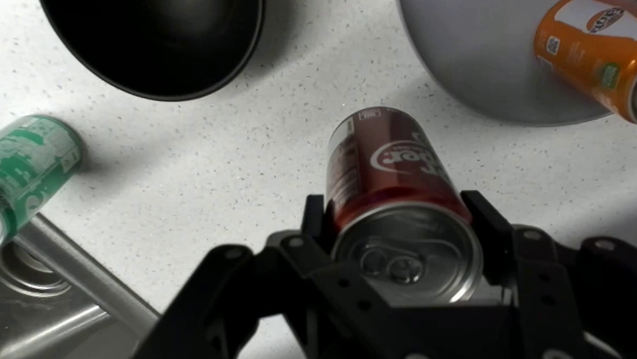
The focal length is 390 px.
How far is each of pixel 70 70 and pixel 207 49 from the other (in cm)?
11.1

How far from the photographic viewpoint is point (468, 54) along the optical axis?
0.951 feet

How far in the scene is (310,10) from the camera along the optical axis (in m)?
0.276

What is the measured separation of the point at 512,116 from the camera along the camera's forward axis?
0.308 metres

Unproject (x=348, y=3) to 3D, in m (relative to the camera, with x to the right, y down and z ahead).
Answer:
(0.021, -0.124, 0.275)

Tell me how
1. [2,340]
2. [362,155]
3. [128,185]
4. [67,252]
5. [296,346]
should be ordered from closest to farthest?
[362,155]
[128,185]
[67,252]
[296,346]
[2,340]

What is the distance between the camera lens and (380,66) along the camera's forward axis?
0.299m

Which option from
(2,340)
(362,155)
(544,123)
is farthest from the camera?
(2,340)

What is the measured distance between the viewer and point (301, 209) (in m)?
0.367

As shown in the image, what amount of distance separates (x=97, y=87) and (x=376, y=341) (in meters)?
0.306

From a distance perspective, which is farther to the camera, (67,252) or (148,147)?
(67,252)

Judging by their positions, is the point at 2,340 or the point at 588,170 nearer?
the point at 588,170

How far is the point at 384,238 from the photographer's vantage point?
0.139 metres

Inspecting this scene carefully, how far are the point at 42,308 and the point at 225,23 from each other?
0.576 metres

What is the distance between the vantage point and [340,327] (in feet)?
0.277

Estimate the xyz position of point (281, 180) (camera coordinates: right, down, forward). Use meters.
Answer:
(-0.032, 0.000, 0.349)

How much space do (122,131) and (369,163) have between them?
24.6 centimetres

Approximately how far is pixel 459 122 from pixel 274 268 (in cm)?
25.3

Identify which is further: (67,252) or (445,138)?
(67,252)

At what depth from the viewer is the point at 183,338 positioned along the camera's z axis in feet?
0.276

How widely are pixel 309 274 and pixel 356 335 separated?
0.080 ft

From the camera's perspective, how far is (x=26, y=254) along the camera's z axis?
1.949 ft

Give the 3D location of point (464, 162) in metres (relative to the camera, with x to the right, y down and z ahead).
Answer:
(0.128, -0.015, 0.345)
